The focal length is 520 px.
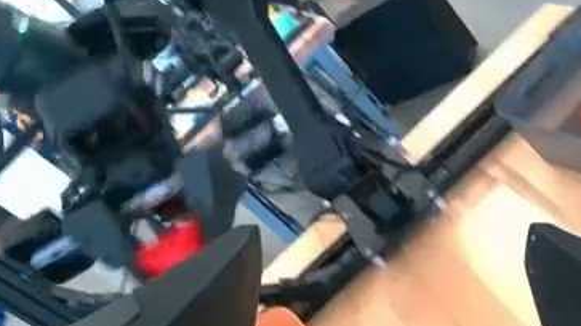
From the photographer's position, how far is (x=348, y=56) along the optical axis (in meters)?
2.644

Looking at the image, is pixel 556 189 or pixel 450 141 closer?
pixel 556 189

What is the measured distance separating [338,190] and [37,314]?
14.30 inches

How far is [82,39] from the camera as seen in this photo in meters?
0.337

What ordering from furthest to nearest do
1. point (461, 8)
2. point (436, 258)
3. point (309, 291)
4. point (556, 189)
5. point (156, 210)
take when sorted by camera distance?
point (461, 8) > point (309, 291) > point (436, 258) > point (556, 189) > point (156, 210)

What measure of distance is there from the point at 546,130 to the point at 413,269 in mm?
218

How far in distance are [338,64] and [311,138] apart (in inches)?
58.95

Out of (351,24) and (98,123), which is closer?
(98,123)

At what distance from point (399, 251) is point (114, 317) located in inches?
22.99

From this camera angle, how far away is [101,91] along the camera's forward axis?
331 mm

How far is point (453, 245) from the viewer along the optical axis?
56.0 centimetres

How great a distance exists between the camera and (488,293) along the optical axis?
47.8cm

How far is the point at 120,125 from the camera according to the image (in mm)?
334

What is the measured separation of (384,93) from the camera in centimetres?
270.4

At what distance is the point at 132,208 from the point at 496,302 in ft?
1.104

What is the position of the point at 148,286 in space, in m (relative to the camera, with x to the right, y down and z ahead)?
(-0.021, 0.018, 0.078)

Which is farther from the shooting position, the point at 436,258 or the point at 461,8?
the point at 461,8

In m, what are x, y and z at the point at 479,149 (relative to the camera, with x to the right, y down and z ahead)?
(0.237, -0.017, 0.625)

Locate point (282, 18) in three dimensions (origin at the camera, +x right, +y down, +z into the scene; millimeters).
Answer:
(-26, -562, 2015)

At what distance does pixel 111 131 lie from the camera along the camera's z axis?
33.3 centimetres

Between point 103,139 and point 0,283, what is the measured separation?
1.142 feet

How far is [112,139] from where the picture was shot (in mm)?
334

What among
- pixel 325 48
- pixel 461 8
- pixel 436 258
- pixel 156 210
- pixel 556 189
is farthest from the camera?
pixel 461 8
